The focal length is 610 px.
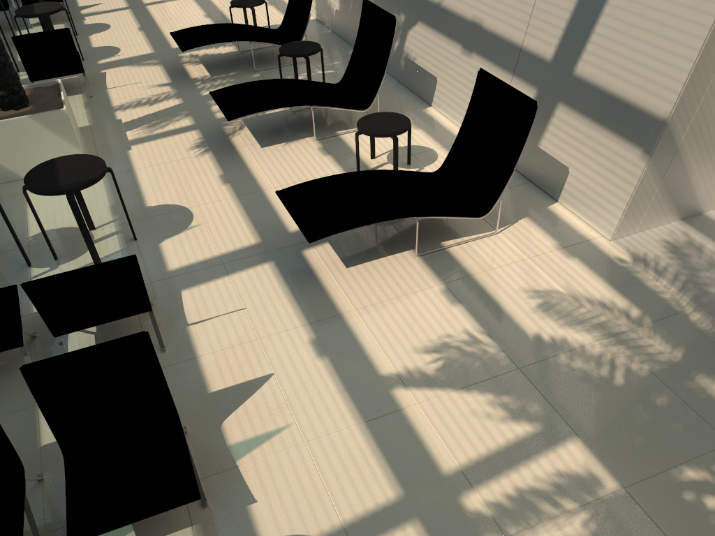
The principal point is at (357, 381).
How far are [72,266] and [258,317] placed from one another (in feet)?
6.50

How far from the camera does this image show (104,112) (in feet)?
26.6

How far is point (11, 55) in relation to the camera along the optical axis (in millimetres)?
9194

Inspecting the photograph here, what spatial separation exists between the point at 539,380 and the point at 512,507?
43.6 inches

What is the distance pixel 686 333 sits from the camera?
15.0 ft

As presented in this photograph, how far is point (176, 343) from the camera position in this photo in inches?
188

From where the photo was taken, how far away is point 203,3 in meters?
11.6

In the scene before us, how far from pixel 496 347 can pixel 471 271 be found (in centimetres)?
98

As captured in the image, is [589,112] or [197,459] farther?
[589,112]

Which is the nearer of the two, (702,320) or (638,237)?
(702,320)

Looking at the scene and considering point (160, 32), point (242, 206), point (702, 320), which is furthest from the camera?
point (160, 32)

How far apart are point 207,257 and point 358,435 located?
2563 mm

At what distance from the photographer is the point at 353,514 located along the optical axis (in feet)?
11.9

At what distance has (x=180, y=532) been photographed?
3589mm

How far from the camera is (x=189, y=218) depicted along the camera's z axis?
19.9ft

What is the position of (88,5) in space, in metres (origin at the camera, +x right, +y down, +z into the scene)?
(-5.25, -7.34, 11.88)

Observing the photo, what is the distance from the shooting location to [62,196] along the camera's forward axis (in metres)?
6.52

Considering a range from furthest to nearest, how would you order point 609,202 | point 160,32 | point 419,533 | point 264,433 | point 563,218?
1. point 160,32
2. point 563,218
3. point 609,202
4. point 264,433
5. point 419,533

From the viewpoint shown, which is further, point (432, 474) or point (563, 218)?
point (563, 218)

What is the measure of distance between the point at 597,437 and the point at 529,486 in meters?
0.62

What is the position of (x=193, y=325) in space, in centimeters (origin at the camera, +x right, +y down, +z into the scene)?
(-133, -45, 491)

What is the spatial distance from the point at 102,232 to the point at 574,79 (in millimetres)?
4693

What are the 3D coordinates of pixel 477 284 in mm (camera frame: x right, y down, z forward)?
(1008, -815, 5124)
